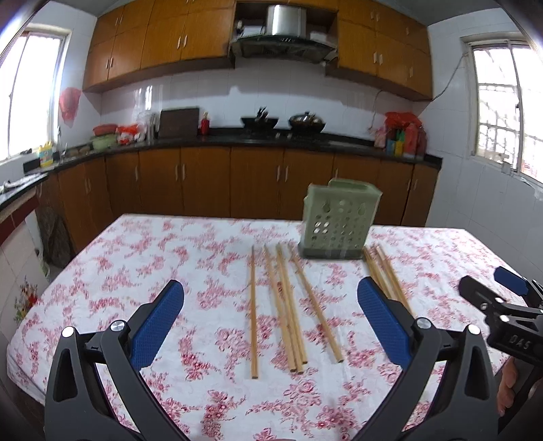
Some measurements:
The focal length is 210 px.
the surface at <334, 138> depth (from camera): 76.4 in
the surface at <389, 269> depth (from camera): 14.4 in
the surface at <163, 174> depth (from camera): 56.9 in
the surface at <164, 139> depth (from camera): 66.4 in
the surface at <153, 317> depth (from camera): 3.0 in
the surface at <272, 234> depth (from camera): 18.5 in
